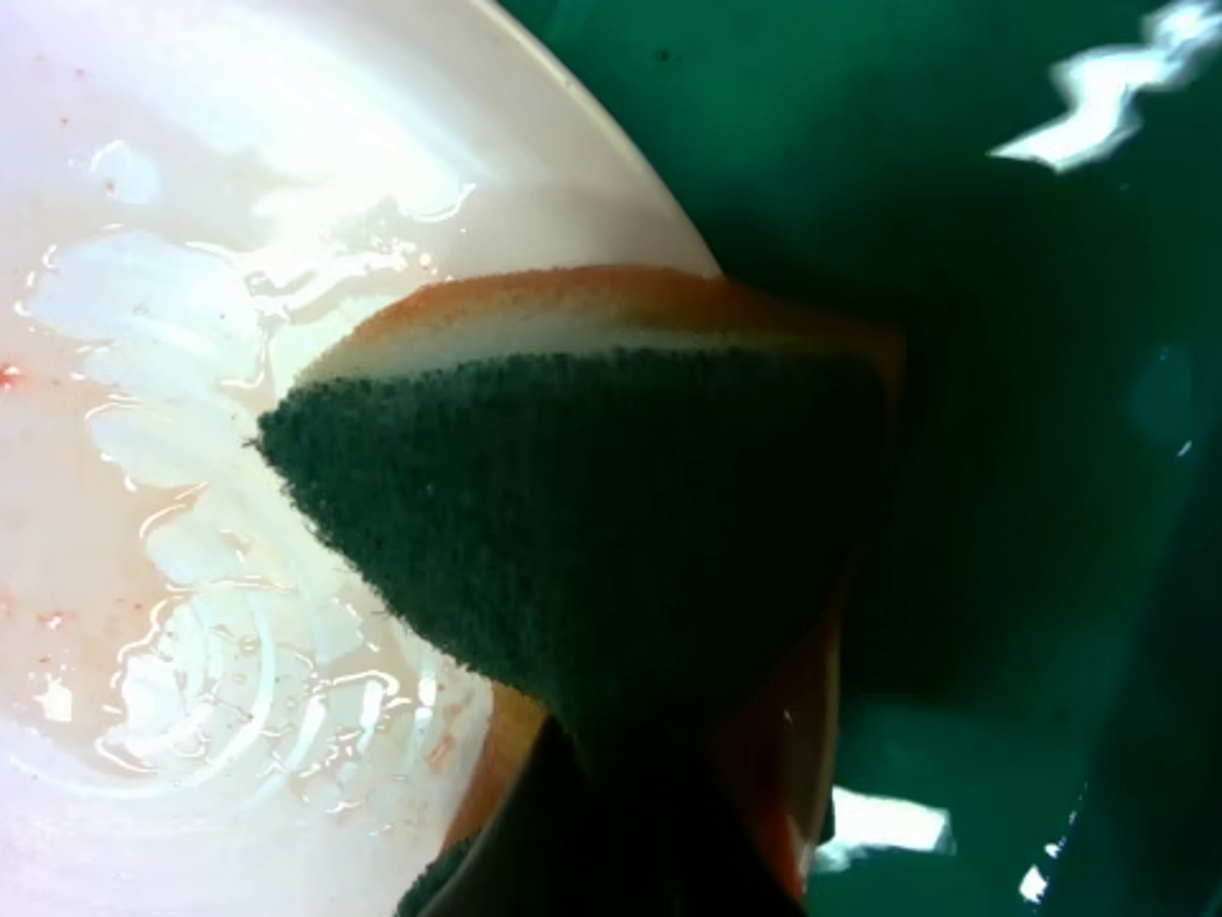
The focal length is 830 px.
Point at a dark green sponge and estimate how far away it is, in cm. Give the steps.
Location: (589, 510)
Endpoints: (568, 355), (589, 765)
Span in pixels = sqrt((589 - 568)**2 + (765 - 355)**2) = 411 px
Physical span ~ 3.8 cm
Distance = focal length * physical span / span in pixels = 830 * 3.8 / 411 = 7.7 cm
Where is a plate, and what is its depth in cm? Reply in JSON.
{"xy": [138, 724], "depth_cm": 10.9}
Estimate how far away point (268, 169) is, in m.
0.092
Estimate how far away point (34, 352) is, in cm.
9.8
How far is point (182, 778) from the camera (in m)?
0.111
